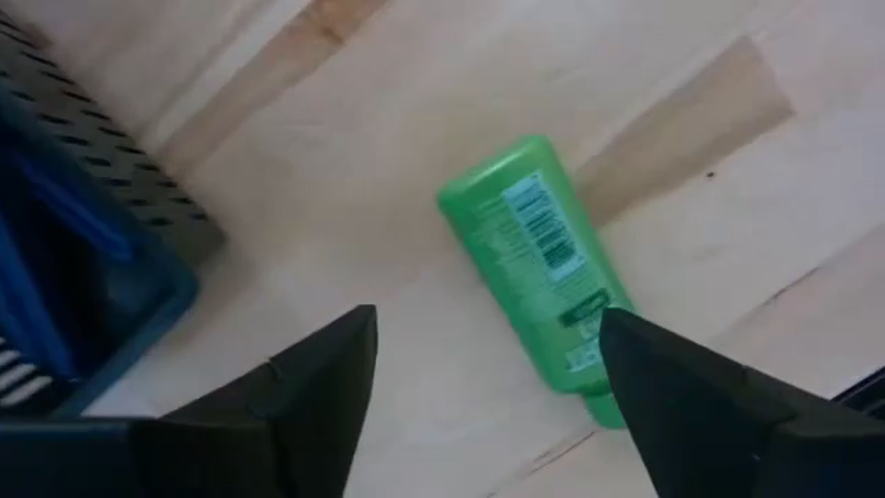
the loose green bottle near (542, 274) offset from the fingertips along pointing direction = 2.2 cm.
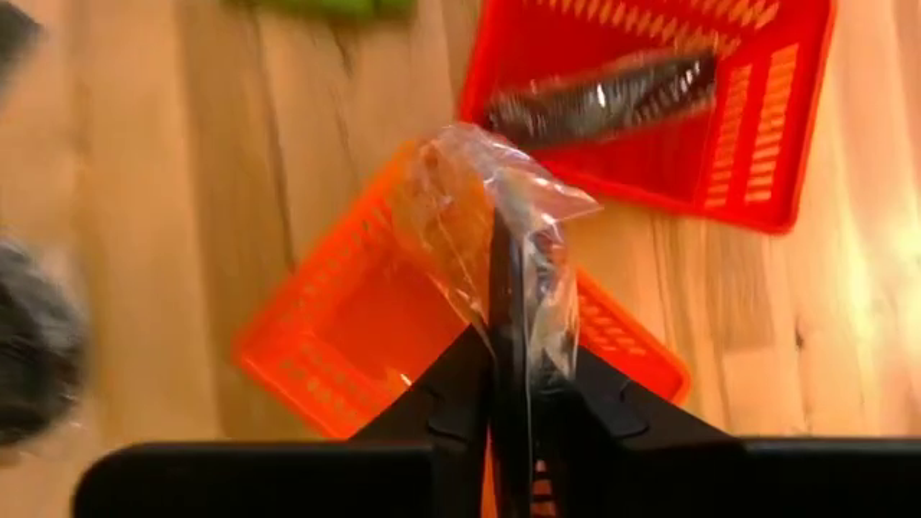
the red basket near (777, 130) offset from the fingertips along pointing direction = 11.4 cm.
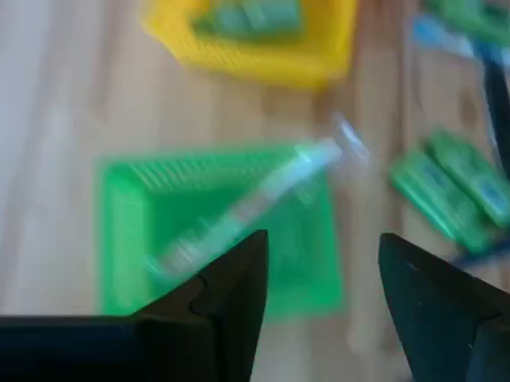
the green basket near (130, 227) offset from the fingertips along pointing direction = 10.8 cm.
